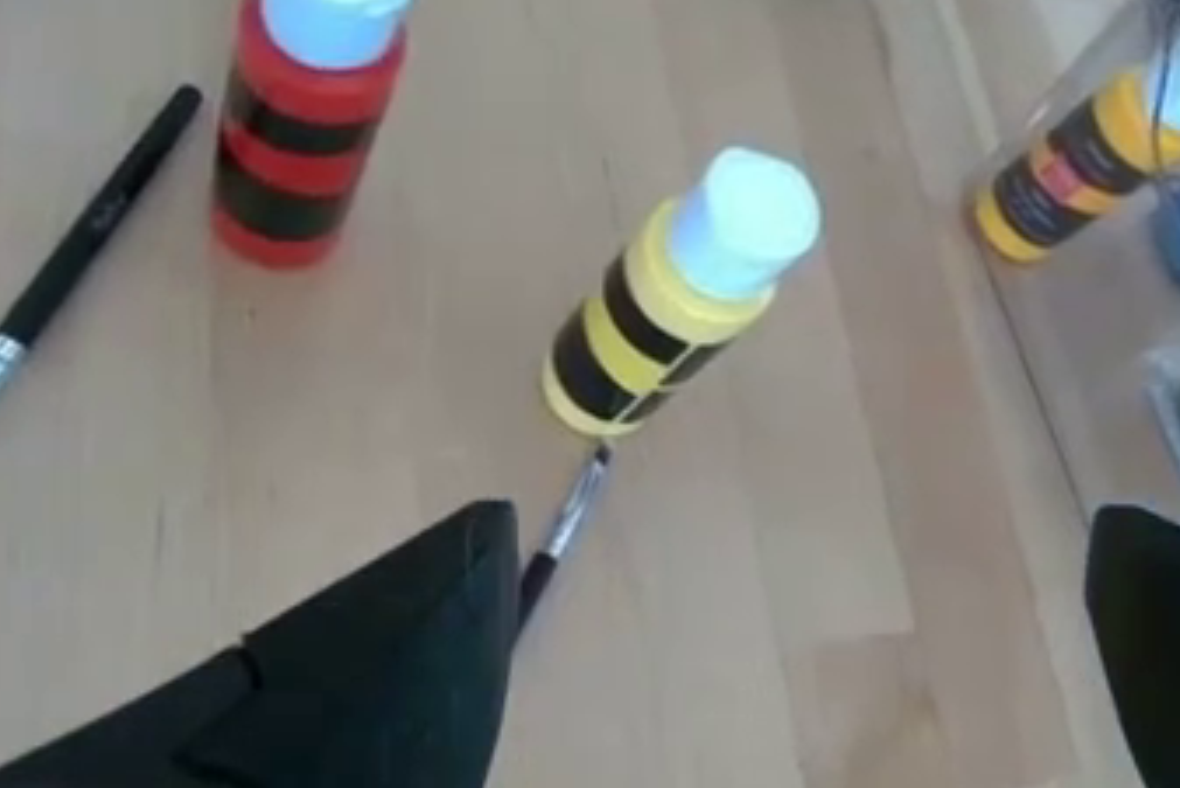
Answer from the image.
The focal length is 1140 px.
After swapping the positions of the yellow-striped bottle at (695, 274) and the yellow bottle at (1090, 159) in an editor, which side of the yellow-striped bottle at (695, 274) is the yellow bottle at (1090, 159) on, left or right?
Left.
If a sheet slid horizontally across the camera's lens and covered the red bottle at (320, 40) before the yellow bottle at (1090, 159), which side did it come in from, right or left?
Left.
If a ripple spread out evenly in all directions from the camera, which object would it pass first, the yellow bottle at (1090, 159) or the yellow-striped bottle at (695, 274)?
The yellow-striped bottle.
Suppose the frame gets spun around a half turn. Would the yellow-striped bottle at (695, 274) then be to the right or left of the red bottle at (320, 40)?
Left.
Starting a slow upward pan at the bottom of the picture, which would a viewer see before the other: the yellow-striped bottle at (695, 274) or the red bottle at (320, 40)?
The yellow-striped bottle.
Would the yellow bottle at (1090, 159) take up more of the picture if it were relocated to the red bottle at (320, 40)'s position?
Yes.
